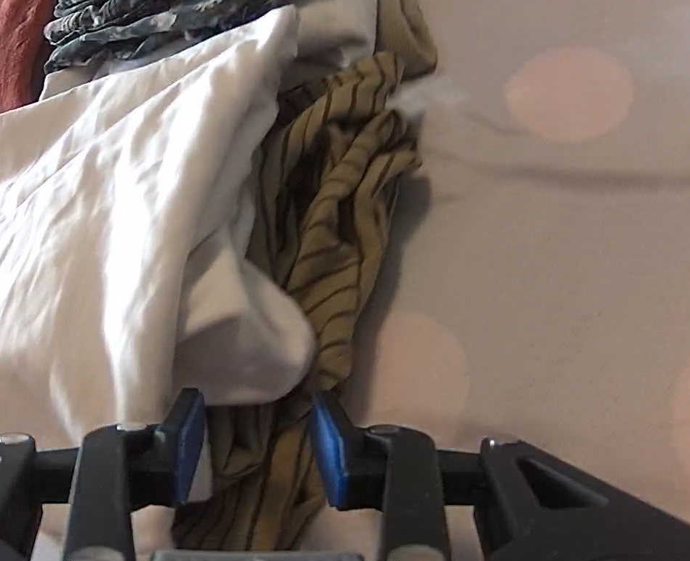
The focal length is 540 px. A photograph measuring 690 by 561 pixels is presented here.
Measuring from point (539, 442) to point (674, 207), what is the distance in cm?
11.1

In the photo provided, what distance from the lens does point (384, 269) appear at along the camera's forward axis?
251mm

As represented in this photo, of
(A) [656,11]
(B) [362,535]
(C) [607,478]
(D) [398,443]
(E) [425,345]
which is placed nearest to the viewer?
(D) [398,443]

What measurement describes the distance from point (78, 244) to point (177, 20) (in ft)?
0.51

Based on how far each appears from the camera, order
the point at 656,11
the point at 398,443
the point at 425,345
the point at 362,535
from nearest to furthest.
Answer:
the point at 398,443
the point at 362,535
the point at 425,345
the point at 656,11

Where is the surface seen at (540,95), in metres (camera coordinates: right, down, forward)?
(0.105, -0.094, 0.260)

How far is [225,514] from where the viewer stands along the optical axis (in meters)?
0.19

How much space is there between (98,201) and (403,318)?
0.459ft

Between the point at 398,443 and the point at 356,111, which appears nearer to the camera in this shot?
the point at 398,443

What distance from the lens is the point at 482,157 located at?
10.05 inches

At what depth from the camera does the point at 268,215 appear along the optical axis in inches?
8.84

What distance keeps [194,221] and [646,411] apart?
171mm

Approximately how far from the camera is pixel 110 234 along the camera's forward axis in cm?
19.6

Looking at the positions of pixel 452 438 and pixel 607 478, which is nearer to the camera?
pixel 607 478

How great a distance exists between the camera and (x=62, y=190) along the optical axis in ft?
0.75

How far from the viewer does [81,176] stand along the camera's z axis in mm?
229

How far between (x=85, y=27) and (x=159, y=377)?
0.29 m

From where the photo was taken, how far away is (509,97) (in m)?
0.27

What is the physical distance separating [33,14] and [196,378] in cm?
39.8

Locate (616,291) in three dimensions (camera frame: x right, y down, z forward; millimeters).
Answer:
(106, 4, 193)

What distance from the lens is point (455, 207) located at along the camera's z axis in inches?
9.86

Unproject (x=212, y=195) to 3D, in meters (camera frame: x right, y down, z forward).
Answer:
(-0.048, -0.031, 0.193)
